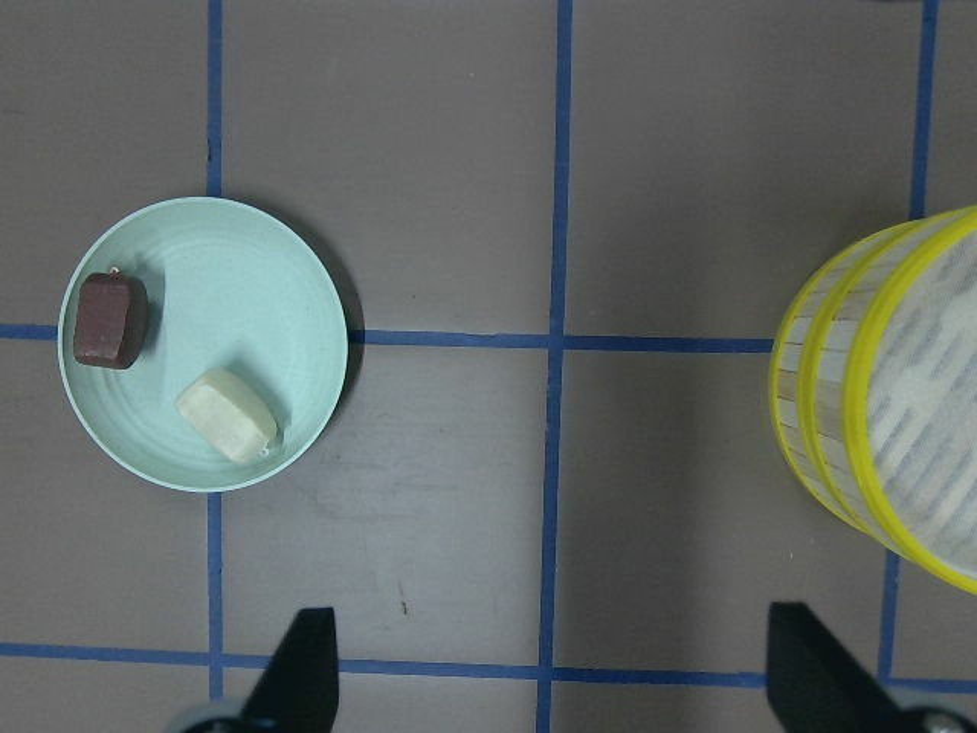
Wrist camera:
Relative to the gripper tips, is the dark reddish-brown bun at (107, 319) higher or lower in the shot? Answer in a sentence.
In the shot, the dark reddish-brown bun at (107, 319) appears higher than the gripper tips.

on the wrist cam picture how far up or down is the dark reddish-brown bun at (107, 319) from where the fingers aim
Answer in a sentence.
Relative to where the jaws point in the wrist view, the dark reddish-brown bun at (107, 319) is 57 millimeters up.

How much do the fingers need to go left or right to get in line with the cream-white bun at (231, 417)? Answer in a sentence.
To be in line with the cream-white bun at (231, 417), the fingertips should slide 183 millimeters to the left.

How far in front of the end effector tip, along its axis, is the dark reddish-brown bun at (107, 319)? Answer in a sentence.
Ignoring sideways offset, the dark reddish-brown bun at (107, 319) is ahead of the fingertips along the gripper's axis by 306 millimeters.

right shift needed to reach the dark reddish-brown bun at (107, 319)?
nope

